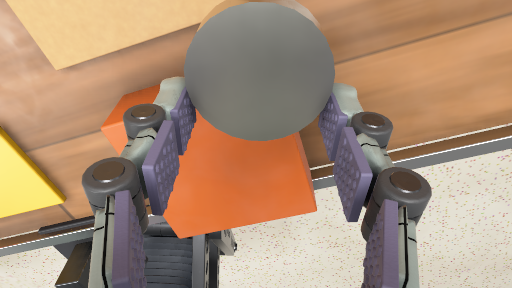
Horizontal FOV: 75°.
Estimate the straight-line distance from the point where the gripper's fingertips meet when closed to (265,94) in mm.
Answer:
12

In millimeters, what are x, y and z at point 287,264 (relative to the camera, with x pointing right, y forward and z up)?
(176, 1862, -674)

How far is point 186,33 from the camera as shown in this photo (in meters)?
0.24

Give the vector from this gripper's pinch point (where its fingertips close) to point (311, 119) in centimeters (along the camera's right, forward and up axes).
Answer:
(2.3, 0.4, 0.1)

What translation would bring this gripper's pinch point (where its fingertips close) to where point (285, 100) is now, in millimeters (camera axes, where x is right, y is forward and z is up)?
(11, -1, 9)

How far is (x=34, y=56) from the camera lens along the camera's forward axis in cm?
25.6

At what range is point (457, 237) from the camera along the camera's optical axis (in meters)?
1.70

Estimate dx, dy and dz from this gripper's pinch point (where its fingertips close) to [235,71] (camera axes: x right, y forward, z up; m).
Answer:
(-0.009, -0.009, 0.019)

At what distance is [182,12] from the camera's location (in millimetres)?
229

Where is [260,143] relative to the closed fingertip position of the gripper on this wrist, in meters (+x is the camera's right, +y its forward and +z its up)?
(0.002, 0.100, -0.009)

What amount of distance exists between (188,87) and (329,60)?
0.187 ft

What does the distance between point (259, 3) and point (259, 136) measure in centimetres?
5.7

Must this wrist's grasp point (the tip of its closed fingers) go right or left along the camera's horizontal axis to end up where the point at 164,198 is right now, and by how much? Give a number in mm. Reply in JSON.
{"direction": "left", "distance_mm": 31}

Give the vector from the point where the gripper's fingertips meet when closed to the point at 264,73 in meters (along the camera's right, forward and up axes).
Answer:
(0.003, -0.009, 0.018)

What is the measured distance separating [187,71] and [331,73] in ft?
0.19

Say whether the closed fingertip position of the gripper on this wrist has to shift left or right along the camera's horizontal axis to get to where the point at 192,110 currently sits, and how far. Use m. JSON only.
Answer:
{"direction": "left", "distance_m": 0.029}

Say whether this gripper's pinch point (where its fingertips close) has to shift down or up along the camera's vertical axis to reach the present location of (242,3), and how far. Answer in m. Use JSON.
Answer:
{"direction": "up", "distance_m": 0.040}

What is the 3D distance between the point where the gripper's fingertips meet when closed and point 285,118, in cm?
1.3

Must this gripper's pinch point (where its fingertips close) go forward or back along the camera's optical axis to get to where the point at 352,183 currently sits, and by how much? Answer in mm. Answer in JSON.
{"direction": "back", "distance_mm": 35}

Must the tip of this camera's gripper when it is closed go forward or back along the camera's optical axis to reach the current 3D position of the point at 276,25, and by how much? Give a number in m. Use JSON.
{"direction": "back", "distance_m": 0.020}
